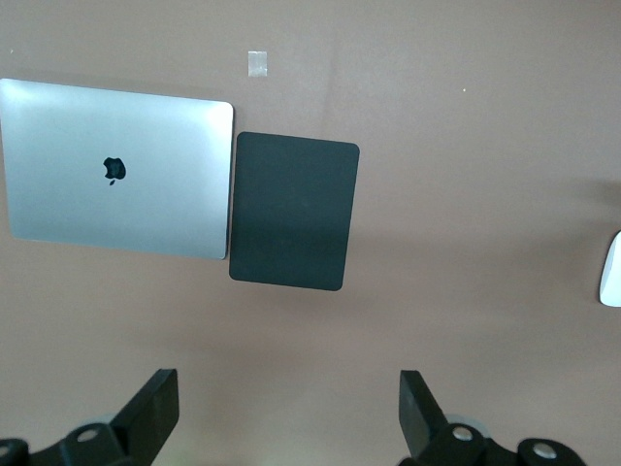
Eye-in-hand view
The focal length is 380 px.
depth reading for the laptop located at (116, 169) - 495 millimeters
pixel (441, 43) distance to camera - 461 millimeters
pixel (257, 86) distance from lens - 478 millimeters
pixel (496, 205) depth (from camera) - 507 millimeters
spatial distance the laptop located at (116, 169) to pixel (257, 86) - 215 millimeters
distance camera to pixel (559, 313) - 542 millimeters
measured depth of pixel (49, 148) - 490 millimeters
